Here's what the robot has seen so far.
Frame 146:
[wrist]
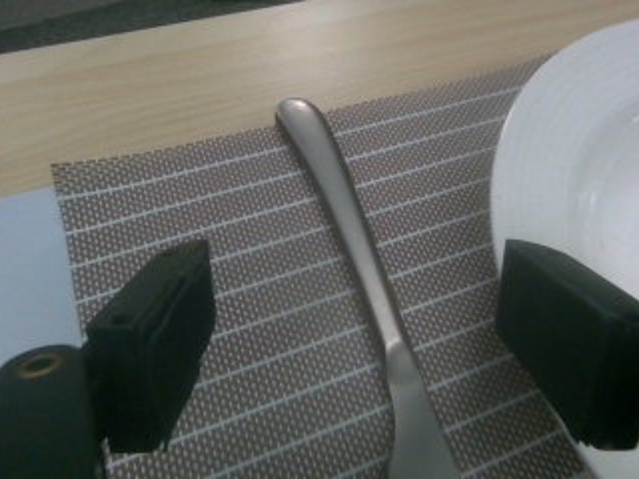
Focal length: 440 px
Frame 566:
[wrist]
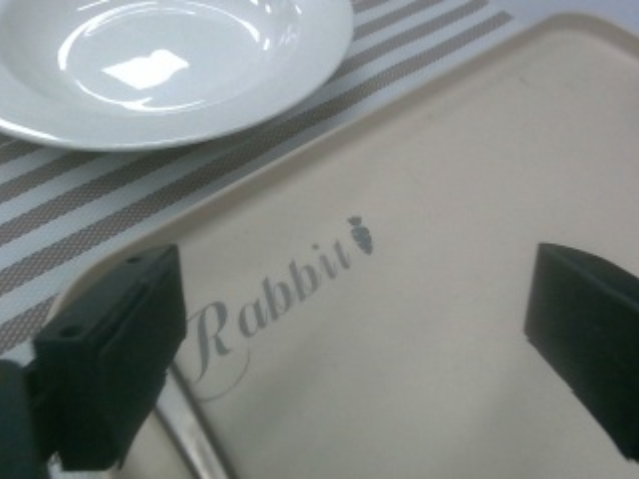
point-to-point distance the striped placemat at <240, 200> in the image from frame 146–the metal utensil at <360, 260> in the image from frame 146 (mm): 49
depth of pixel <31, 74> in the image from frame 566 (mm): 209
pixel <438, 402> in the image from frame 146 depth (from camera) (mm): 134
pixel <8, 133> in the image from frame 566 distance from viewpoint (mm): 165
